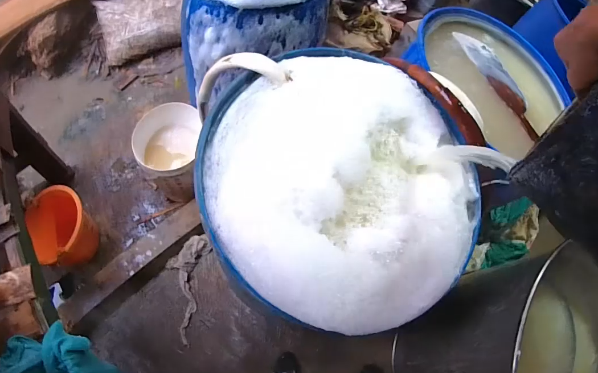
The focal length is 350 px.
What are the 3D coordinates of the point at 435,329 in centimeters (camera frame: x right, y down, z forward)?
(46.2, 47.6, 103.9)

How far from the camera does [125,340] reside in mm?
1177

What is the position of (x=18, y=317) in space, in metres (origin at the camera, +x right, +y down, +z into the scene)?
(-0.718, 0.288, 0.615)

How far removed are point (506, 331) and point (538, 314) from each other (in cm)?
39.3

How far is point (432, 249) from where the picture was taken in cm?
57.7

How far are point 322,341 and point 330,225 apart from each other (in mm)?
992

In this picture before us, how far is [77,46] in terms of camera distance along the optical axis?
1.765m

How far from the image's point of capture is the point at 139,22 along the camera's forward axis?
1682mm

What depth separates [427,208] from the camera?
60.2 cm

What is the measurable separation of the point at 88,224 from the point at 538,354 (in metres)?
1.760

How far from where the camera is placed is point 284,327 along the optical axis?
135.0cm

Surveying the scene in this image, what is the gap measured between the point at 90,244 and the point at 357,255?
1234mm

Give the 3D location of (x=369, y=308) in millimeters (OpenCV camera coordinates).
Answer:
(108, 188, 507)

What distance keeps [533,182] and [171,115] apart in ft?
4.406

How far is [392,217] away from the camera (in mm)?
600

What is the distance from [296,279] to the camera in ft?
1.638

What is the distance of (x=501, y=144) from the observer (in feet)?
2.415

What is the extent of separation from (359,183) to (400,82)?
25.2cm
